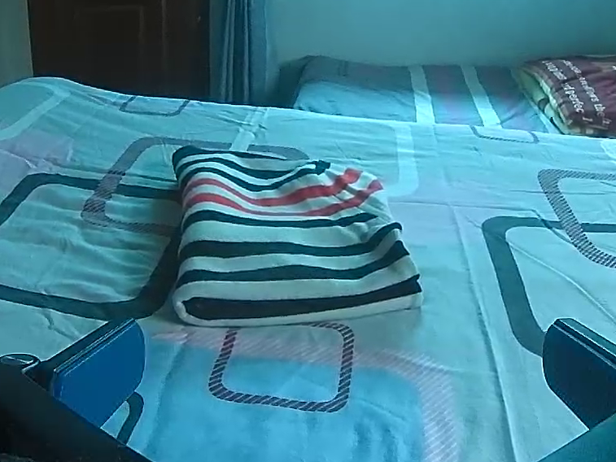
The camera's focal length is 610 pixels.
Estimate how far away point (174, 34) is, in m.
2.301
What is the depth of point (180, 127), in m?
0.869
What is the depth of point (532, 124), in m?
1.777
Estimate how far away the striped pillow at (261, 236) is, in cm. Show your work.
Actual size ≈ 19.9 cm
Opposite edges: (180, 236), (400, 237)
Size in pixels = √((400 - 180)² + (237 - 236)²) = 220 px
Depth = focal length · actual size / size in pixels = 610 · 19.9 / 220 = 55.2 cm
